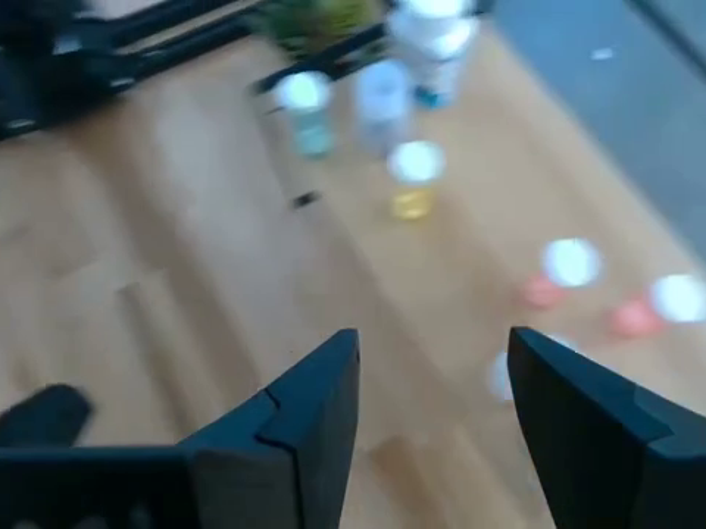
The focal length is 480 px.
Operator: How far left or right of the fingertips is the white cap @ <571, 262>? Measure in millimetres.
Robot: right 84 millimetres
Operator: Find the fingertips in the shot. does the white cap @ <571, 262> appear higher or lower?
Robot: higher
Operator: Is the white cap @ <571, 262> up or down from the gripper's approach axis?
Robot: down
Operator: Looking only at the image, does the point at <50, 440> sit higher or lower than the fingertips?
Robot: lower
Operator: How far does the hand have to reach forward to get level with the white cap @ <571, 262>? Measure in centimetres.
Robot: 14.6 centimetres
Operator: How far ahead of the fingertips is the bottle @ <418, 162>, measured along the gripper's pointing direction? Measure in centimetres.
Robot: 18.2 centimetres
